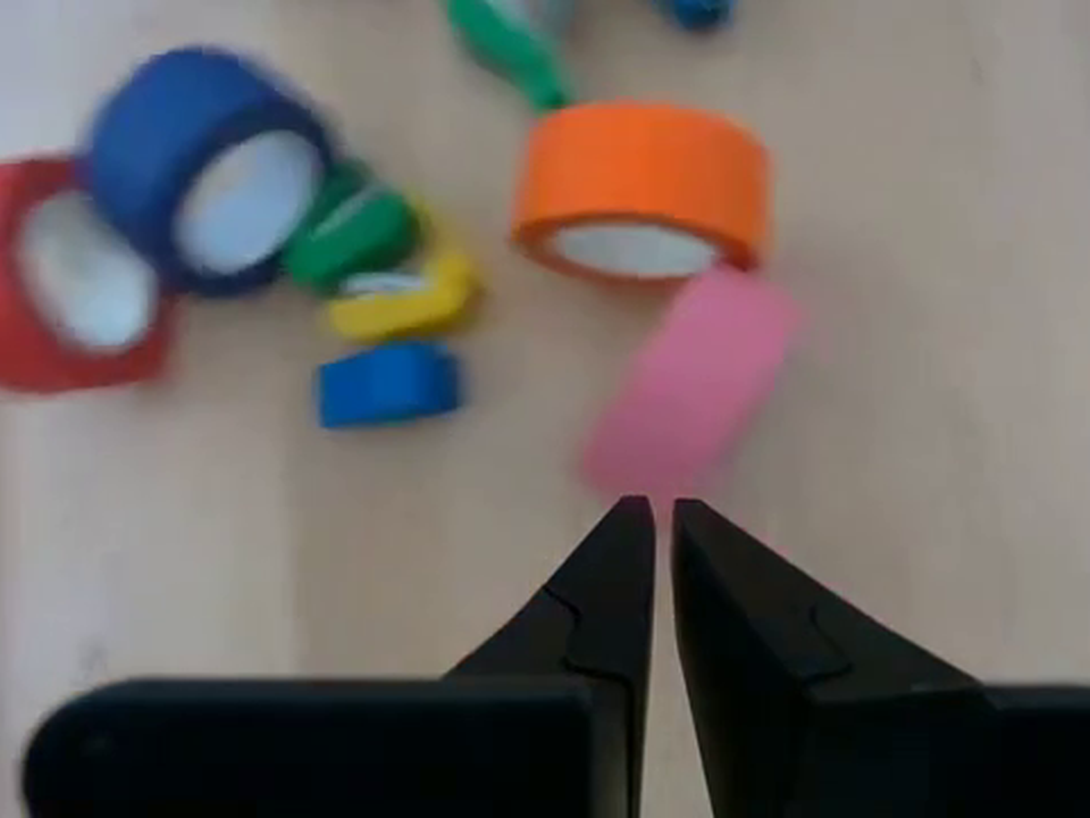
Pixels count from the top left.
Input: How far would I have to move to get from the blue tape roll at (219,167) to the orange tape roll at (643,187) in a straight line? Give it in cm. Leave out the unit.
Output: 11.3
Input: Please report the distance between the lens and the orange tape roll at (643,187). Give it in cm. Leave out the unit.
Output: 15.6
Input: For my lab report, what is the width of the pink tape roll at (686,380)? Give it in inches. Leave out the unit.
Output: 1.0
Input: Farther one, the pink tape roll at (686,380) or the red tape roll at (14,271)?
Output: red tape roll
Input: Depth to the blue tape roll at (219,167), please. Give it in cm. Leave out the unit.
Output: 18.8
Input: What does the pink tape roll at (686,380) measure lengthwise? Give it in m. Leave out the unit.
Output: 0.055
